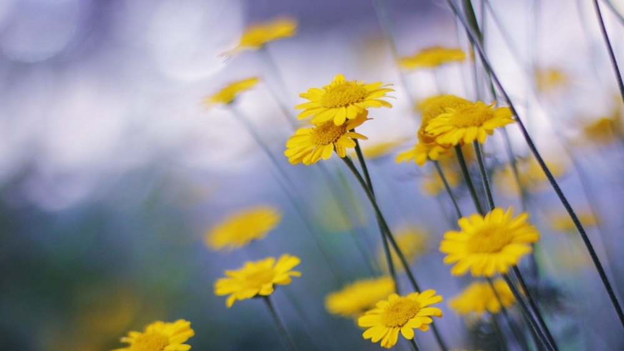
How long is the bright yellow bloom at (488, 242) in actual size?
A) 1.2 cm
B) 3.2 cm
C) 2.0 cm
B
What's the biggest dimension of the flower center disc at (344, 95)?
1.7 cm
Between the thin stalk at (468, 178) and the flower center disc at (344, 95), what's the distance?
A) 8.4 cm
B) 5.6 cm
C) 3.8 cm
B
